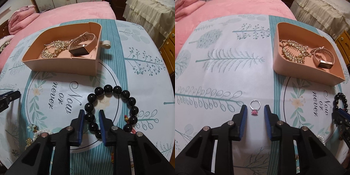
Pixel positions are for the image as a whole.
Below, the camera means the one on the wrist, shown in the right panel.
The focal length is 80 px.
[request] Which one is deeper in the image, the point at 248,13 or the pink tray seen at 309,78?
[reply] The point at 248,13 is further away.
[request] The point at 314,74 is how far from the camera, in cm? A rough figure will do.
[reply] 13 centimeters, roughly.
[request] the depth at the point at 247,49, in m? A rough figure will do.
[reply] Close to 0.17 meters.
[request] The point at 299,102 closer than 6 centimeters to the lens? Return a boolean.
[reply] False
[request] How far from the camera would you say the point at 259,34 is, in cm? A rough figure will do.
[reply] The camera is 19 centimeters from the point at 259,34.
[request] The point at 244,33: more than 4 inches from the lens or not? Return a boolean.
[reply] True
